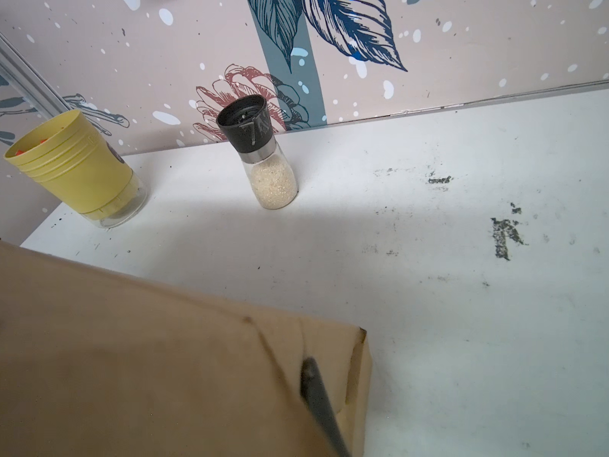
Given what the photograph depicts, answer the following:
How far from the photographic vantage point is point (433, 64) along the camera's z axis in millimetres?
394

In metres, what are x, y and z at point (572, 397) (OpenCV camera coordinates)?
(0.181, 0.107, 0.179)

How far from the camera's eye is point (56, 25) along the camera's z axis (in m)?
0.47

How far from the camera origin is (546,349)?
19.8 cm

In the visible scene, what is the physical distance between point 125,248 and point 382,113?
487 mm

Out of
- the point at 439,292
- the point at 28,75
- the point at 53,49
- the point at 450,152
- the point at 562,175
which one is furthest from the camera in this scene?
the point at 28,75

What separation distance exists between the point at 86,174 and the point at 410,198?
0.47m

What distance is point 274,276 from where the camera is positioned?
301 mm

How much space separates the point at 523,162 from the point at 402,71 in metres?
0.22

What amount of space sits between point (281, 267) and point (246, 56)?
36.3 centimetres

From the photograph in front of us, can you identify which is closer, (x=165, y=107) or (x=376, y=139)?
(x=376, y=139)

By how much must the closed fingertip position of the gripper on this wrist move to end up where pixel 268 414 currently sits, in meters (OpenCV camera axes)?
(-0.013, 0.028, 0.020)

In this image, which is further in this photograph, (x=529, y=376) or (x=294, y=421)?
(x=529, y=376)

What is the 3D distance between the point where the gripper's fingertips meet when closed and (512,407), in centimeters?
18.6

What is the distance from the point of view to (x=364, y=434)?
0.20 meters

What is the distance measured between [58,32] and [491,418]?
824mm

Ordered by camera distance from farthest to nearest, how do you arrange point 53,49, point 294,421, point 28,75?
point 28,75
point 53,49
point 294,421

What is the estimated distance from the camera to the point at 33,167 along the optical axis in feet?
1.14

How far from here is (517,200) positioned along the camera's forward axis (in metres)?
0.28

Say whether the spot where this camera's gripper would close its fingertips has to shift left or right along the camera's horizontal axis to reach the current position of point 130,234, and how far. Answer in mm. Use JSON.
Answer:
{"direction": "left", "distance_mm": 293}

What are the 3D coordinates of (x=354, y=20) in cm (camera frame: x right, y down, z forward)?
(7.4, -28.8, 37.7)

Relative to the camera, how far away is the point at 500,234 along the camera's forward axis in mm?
259

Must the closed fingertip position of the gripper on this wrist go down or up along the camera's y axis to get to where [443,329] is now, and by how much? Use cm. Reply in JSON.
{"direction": "down", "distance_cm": 3.2}

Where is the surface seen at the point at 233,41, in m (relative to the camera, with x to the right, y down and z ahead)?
(-0.122, -0.300, 0.432)

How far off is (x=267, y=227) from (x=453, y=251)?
0.22 metres

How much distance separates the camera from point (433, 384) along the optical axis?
20.3 centimetres

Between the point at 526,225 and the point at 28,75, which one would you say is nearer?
the point at 526,225
